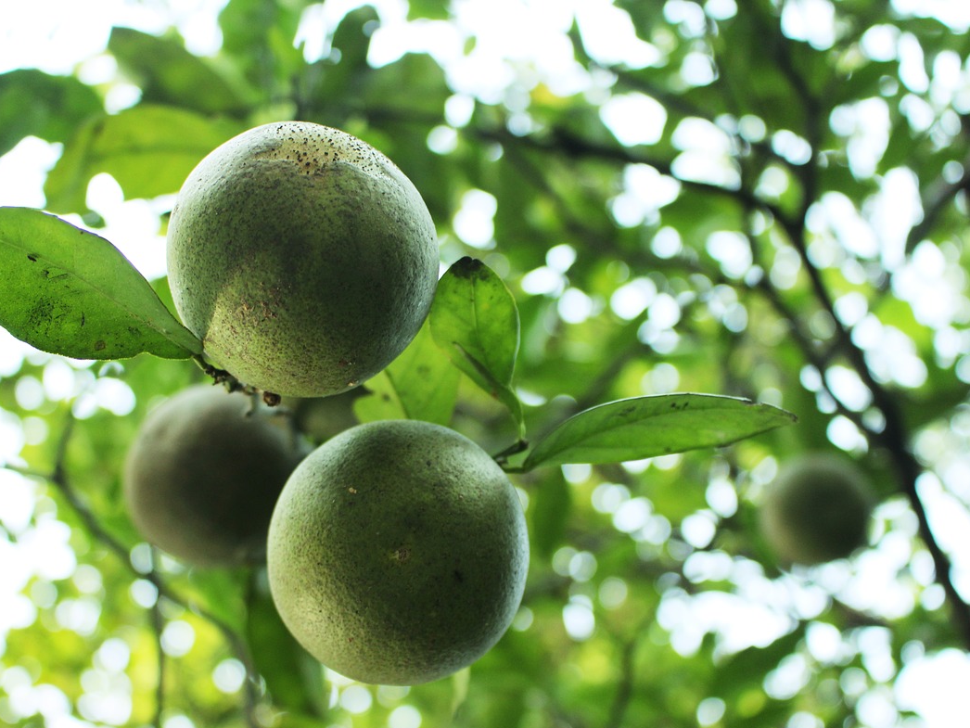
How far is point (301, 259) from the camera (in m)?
0.488
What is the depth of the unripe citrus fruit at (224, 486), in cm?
61.2
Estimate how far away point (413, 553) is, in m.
0.506
